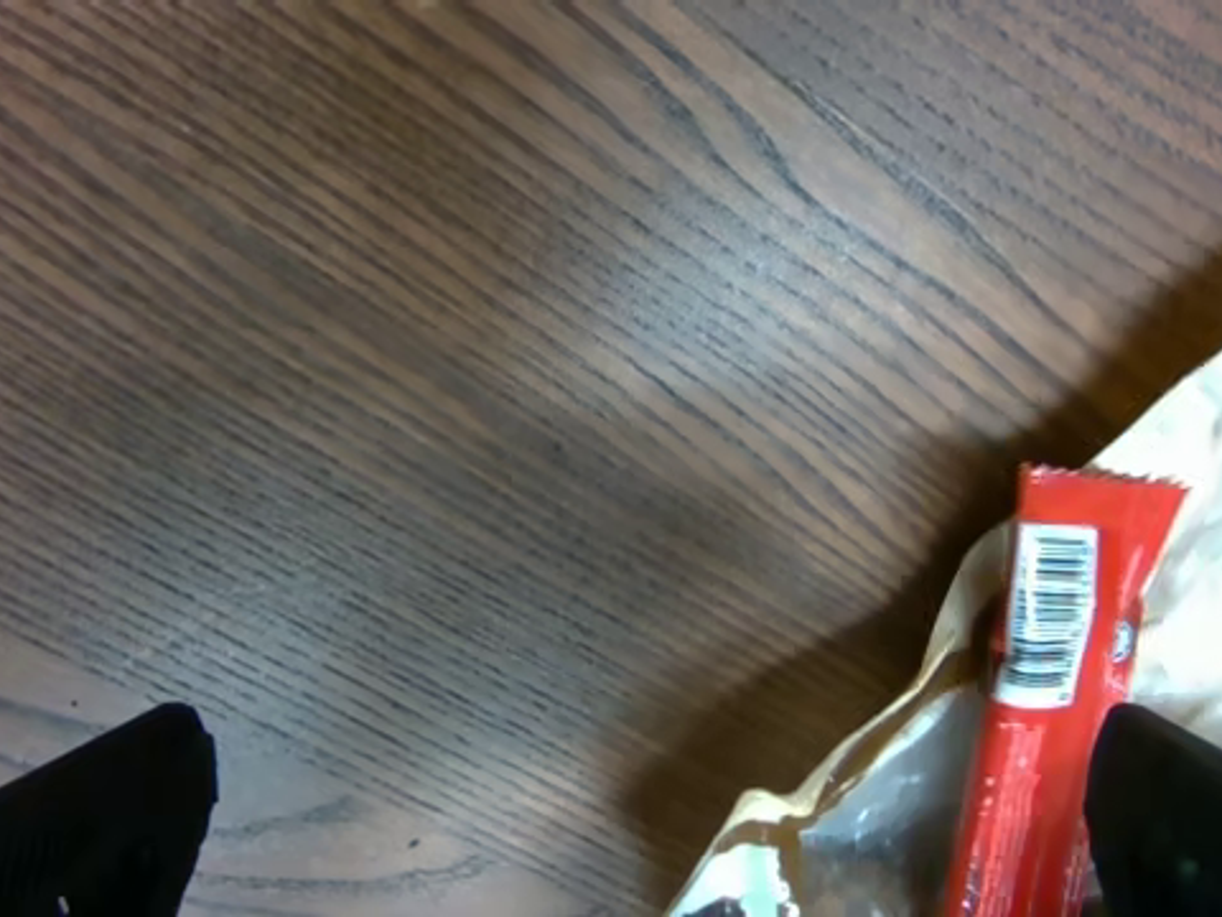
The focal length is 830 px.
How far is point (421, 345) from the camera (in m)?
0.149
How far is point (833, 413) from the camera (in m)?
0.161
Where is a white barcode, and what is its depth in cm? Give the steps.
Position in the image: (1055, 559)
Edges: (1036, 706), (1063, 525)
Apparent size = √((1063 - 1036)² + (706 - 525)²) = 183 px
Real size ≈ 3.3 cm
Depth = focal length · real size / apparent size = 830 · 3.3 / 183 = 15.0 cm
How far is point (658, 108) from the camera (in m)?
0.144
